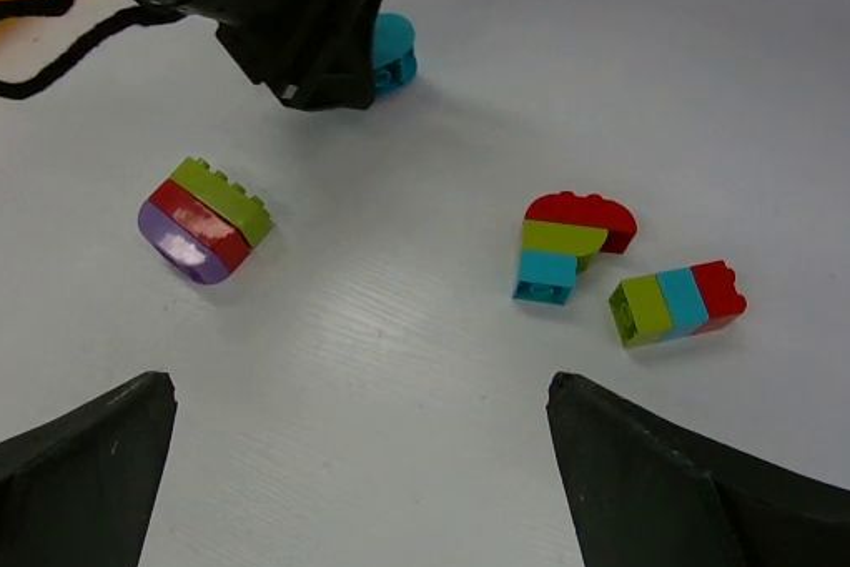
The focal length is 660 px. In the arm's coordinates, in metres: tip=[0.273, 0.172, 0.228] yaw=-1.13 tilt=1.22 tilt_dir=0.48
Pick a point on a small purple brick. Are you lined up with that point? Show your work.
Small purple brick: at (172, 240)
Spot straight below the gripper: (404, 482)
Error right in the image: about -0.136 m
Error up in the image: about 0.140 m
Image right, in the arm's axes = (cos(yaw), sin(yaw)) = (cos(-1.13), sin(-1.13)) = (0.427, -0.904)
Image up, in the arm's axes = (-sin(yaw), cos(yaw)) = (0.904, 0.427)
Move = error right * image right + error up * image up = -0.136 * (0.427, -0.904) + 0.140 * (0.904, 0.427) = (0.068, 0.183) m
Goal = tip + move = (0.273, 0.172) + (0.068, 0.183) = (0.341, 0.355) m
Distance to move = sqrt(0.068^2 + 0.183^2) = 0.195 m
Lined up (within 0.02 m)? 0.195 >= 0.02, so no
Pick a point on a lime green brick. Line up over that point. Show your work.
Lime green brick: at (227, 198)
Spot straight below the gripper: (404, 482)
Error right in the image: about -0.104 m
Error up in the image: about 0.166 m
Image right, in the arm's axes = (cos(yaw), sin(yaw)) = (cos(-1.13), sin(-1.13)) = (0.427, -0.904)
Image up, in the arm's axes = (-sin(yaw), cos(yaw)) = (0.904, 0.427)
Move = error right * image right + error up * image up = -0.104 * (0.427, -0.904) + 0.166 * (0.904, 0.427) = (0.106, 0.165) m
Goal = tip + move = (0.273, 0.172) + (0.106, 0.165) = (0.379, 0.337) m
Distance to move = sqrt(0.106^2 + 0.165^2) = 0.196 m
Already lined up (within 0.02 m)? 0.196 >= 0.02, so no
